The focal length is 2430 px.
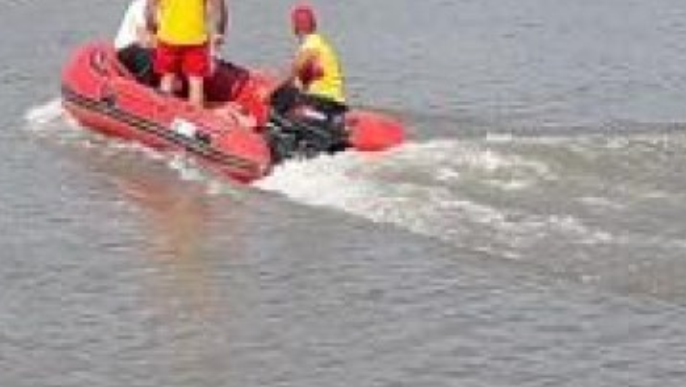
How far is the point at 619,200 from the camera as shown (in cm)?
1722

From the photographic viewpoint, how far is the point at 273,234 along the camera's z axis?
17091 mm

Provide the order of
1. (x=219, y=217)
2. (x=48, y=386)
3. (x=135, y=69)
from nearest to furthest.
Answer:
(x=48, y=386), (x=219, y=217), (x=135, y=69)

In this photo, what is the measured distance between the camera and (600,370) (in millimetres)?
13960

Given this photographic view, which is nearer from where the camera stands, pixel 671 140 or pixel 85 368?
pixel 85 368

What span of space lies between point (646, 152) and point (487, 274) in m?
3.48

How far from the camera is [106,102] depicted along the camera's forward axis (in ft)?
66.3

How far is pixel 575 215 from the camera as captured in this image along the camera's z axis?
16817 millimetres

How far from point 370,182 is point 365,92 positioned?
4759 millimetres

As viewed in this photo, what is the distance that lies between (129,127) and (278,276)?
4247 millimetres

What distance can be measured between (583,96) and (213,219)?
18.0 feet

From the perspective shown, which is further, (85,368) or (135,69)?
(135,69)

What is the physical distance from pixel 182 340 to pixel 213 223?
290cm

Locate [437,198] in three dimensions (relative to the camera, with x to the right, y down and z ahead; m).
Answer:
(0.67, 0.03, 17.31)

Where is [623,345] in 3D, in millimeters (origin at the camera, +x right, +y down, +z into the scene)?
(1638, 888, 14331)

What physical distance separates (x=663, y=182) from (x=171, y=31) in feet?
14.6

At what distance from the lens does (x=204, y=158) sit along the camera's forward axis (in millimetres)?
18956

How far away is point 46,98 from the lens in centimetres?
2246

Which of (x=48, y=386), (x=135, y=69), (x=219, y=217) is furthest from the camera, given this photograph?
(x=135, y=69)

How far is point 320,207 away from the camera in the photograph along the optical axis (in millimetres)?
17585

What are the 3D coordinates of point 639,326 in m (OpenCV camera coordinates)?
(1.76, 0.79, 14.62)

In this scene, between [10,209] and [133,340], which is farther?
[10,209]

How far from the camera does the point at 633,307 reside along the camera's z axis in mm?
14956
